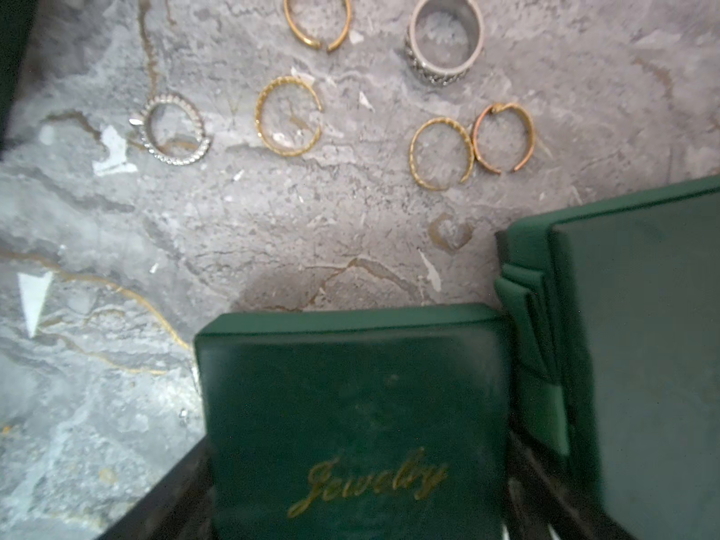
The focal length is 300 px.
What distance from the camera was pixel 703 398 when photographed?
68 millimetres

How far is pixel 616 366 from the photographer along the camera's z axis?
6.7cm

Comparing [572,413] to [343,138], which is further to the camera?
[343,138]

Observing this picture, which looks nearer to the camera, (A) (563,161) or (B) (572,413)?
(B) (572,413)

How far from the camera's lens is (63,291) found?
0.097m

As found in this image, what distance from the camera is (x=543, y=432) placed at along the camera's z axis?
0.077 m

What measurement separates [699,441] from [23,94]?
0.199 meters

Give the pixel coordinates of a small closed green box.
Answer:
(354, 421)

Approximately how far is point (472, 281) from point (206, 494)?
0.096 metres

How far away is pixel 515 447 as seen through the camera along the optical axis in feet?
0.273

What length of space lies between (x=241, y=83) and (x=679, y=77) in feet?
0.462

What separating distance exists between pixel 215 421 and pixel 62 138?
0.091 m

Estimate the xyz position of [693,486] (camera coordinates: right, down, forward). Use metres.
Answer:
(0.080, 0.048, 0.071)

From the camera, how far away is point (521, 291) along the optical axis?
0.233ft

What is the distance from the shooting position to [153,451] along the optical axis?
0.342 ft

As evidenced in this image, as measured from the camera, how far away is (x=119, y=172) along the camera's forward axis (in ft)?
0.307

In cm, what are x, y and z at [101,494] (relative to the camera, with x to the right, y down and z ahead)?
(-8.8, 7.1, 10.6)
